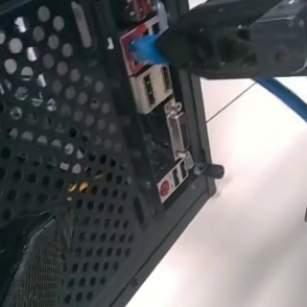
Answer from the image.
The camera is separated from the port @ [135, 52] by 0.19 m.
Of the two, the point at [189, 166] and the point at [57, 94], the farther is the point at [189, 166].
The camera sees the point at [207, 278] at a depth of 0.23 m.
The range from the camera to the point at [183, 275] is 0.24 m.
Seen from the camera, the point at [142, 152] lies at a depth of 0.21 m.
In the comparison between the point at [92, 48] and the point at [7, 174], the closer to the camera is the point at [7, 174].
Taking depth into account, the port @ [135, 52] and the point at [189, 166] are 0.09 m apart.
